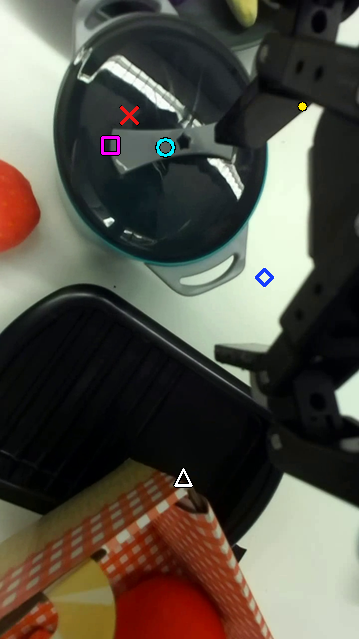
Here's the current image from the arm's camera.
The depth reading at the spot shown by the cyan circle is seventeen centimetres.
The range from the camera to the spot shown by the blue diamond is thirty-one centimetres.
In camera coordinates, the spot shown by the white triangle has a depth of thirty-two centimetres.
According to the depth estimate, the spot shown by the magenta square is seventeen centimetres from the camera.
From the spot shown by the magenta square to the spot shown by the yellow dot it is eight centimetres.
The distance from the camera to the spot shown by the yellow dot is thirteen centimetres.
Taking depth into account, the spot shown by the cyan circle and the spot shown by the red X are two centimetres apart.
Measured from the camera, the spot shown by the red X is seventeen centimetres away.
